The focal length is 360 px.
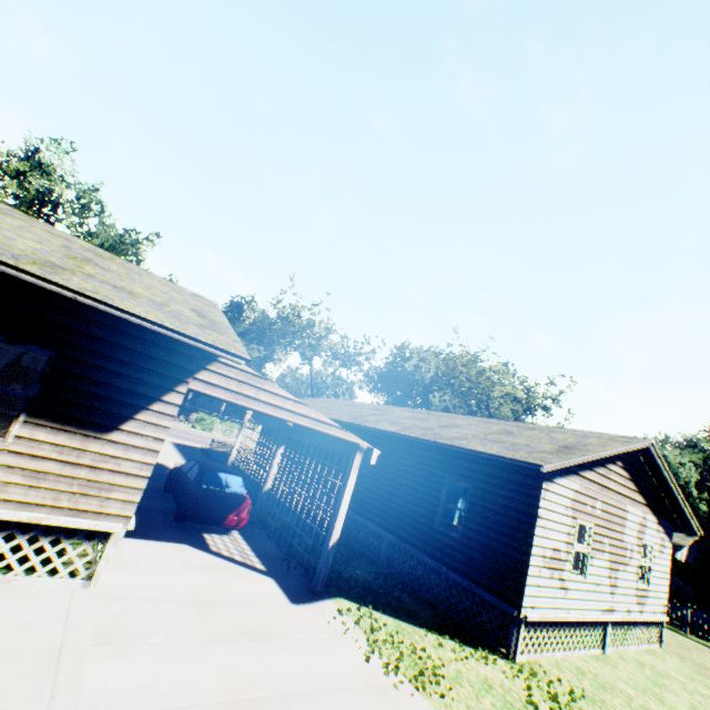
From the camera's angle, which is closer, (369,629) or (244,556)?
(369,629)

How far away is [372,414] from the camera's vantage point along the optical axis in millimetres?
17969

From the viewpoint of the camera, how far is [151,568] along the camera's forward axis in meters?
7.37

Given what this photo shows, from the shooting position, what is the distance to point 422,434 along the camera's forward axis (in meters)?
12.0

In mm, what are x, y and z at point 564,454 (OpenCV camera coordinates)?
(5467, 2596, 9281)

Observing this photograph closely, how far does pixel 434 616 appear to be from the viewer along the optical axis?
9.42 meters

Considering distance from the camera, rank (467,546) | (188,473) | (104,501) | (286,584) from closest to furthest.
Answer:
(104,501) → (286,584) → (467,546) → (188,473)

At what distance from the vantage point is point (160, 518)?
10.3 meters

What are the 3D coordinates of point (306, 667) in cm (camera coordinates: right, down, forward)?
(-79, 513, 584)

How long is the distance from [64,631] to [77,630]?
0.48ft

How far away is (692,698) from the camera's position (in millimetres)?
9562

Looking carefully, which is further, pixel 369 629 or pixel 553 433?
pixel 553 433

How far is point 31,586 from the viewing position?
568 centimetres

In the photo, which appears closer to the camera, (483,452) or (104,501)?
(104,501)

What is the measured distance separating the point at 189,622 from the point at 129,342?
4979 millimetres

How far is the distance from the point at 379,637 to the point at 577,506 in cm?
664

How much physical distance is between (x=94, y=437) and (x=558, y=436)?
13015 millimetres

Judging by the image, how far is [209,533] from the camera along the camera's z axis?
34.0ft

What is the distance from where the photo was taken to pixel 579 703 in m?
7.43

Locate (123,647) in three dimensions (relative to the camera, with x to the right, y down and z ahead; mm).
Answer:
(-3271, 4133, 5020)

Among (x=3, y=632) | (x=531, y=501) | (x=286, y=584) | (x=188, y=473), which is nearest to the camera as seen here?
(x=3, y=632)

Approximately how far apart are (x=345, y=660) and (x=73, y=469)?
228 inches

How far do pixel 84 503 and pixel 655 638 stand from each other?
19102 mm
